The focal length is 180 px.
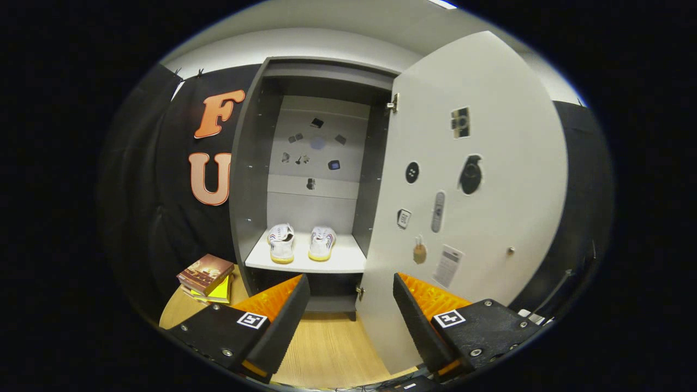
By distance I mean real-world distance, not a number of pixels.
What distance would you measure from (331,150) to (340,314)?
0.76 m

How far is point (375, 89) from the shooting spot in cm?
44.7

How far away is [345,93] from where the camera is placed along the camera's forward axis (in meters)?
0.55

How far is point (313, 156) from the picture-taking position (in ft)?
2.19

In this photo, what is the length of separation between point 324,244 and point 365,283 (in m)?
0.18

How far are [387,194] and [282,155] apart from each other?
1.510 feet

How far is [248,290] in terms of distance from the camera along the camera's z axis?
398 mm

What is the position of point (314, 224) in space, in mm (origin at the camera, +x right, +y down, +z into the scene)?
(-136, 131, 701)

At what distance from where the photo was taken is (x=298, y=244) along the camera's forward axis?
1.849 ft

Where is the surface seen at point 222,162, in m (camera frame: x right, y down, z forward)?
(-0.621, -0.193, 0.709)

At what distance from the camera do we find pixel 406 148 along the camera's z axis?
0.32 meters

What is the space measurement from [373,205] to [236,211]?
0.36m

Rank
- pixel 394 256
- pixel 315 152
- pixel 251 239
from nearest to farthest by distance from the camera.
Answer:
pixel 394 256 < pixel 251 239 < pixel 315 152

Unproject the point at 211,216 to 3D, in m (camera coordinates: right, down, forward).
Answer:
(-0.719, 0.113, 0.730)

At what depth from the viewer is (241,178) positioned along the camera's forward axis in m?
0.39

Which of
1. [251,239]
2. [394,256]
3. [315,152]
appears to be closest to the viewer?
[394,256]

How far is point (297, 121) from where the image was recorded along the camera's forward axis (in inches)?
25.12

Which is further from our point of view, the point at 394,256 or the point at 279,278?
the point at 279,278

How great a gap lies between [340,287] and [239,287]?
478 millimetres

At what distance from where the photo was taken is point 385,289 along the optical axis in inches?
13.43

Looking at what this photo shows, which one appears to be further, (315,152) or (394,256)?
(315,152)

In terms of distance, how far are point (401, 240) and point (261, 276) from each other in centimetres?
54.9

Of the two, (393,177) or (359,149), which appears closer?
(393,177)
